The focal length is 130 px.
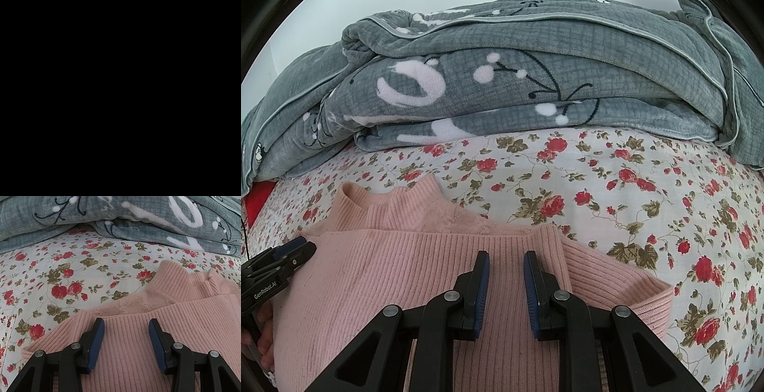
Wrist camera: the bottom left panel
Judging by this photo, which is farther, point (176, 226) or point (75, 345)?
point (176, 226)

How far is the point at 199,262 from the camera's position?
214 millimetres

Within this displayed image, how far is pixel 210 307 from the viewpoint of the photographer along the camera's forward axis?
0.412 ft

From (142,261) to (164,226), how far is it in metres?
0.092

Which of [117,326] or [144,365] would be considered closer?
[144,365]

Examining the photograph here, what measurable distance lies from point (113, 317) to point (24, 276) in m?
0.161

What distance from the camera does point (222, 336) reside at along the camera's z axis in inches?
3.93

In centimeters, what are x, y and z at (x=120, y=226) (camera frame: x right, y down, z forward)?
(-0.2, -13.1, 22.1)

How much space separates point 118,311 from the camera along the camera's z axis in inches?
5.22

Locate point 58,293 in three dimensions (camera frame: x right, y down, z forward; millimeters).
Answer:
(-79, 0, 148)

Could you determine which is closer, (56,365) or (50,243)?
(56,365)

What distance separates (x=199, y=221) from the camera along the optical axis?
194 mm

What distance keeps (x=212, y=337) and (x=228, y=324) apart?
35 millimetres

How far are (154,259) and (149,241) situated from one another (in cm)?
5.0

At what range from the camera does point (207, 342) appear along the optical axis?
0.099 meters

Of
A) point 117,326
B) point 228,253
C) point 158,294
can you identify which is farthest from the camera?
point 228,253

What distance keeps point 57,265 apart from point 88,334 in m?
0.137

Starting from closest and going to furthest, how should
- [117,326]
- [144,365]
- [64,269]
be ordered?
[144,365] → [117,326] → [64,269]

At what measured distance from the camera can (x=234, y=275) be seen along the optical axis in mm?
203

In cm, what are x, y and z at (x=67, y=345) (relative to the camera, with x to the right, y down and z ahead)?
(-4.8, 4.6, 10.1)

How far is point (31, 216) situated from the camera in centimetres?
15.5

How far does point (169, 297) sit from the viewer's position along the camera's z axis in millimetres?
135

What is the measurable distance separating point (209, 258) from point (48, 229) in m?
0.361
